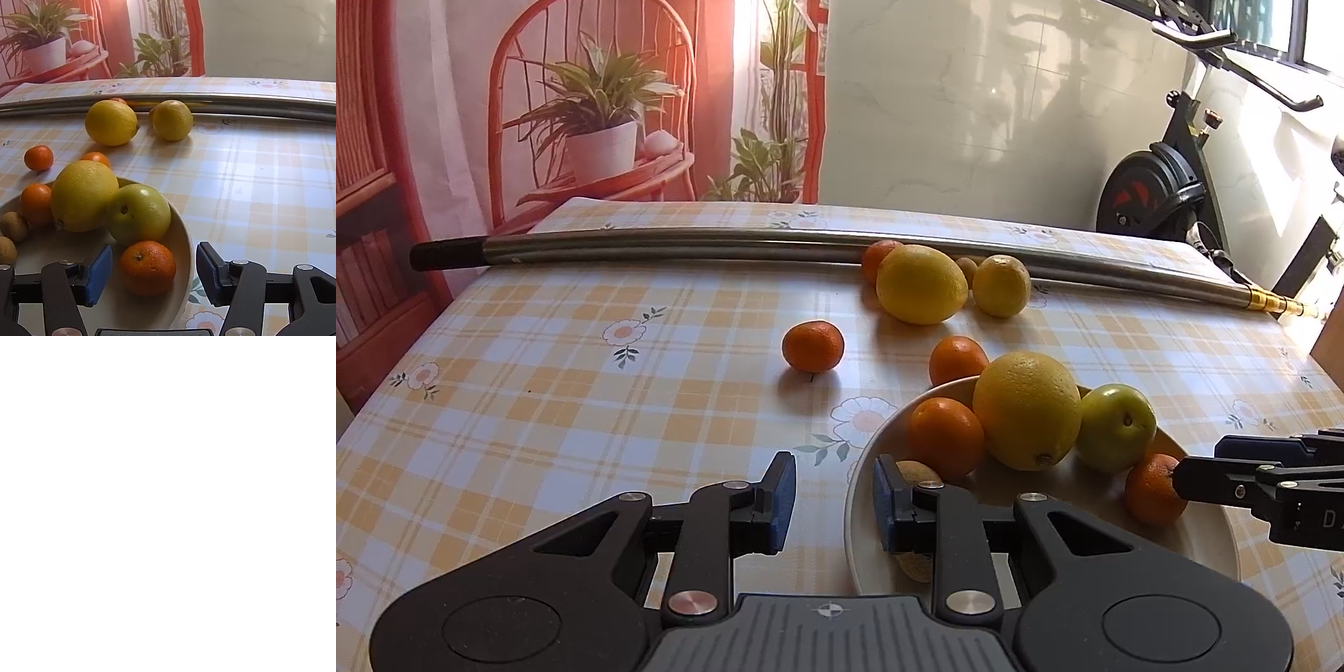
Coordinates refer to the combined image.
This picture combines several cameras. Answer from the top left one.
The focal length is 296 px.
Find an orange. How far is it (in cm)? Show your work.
Location: (148, 267)
Opposite edges: (119, 268), (176, 268)
Apparent size = 176 − 119 = 57 px
Real size ≈ 3.6 cm
Depth = focal length × real size / apparent size = 296 × 3.6 / 57 = 18.7 cm
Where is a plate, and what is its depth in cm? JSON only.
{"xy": [182, 240], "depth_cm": 19.6}
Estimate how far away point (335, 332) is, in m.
0.05
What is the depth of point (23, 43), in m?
0.71
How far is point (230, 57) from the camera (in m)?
1.31
